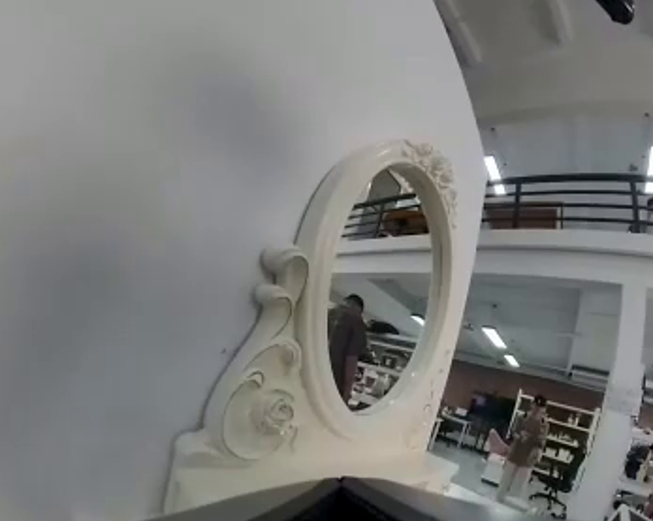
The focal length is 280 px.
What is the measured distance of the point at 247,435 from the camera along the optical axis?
0.335 metres

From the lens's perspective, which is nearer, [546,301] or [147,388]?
[147,388]

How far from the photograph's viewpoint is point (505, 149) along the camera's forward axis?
168.61 inches

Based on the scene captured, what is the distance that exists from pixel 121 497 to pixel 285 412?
255 mm

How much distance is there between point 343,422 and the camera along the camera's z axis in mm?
455

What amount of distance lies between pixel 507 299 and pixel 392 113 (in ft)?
12.094

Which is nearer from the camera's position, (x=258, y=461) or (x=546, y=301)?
(x=258, y=461)

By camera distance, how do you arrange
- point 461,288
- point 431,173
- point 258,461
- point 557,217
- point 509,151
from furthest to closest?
point 509,151 > point 557,217 > point 461,288 > point 431,173 > point 258,461

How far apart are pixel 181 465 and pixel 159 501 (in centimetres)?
8.1

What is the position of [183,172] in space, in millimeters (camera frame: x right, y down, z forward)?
(-178, -118, 352)

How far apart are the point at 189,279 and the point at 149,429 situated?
0.200 meters

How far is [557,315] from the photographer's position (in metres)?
3.115

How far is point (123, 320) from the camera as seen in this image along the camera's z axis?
0.949 feet

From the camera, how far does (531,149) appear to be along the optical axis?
13.033ft

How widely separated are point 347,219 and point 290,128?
17.4cm

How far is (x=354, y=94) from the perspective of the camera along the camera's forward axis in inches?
22.78

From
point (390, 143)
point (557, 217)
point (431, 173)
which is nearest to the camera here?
point (390, 143)

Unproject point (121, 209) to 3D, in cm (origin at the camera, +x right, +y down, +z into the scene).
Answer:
(-23.2, -6.9, 29.9)

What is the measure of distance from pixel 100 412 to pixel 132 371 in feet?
0.208

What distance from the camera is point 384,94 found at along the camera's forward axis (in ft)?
2.144

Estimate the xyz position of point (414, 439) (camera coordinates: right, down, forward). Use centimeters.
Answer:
(25.0, 48.8, 66.2)

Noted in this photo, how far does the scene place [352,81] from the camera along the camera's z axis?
57.5 cm

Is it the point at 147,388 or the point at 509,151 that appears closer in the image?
the point at 147,388
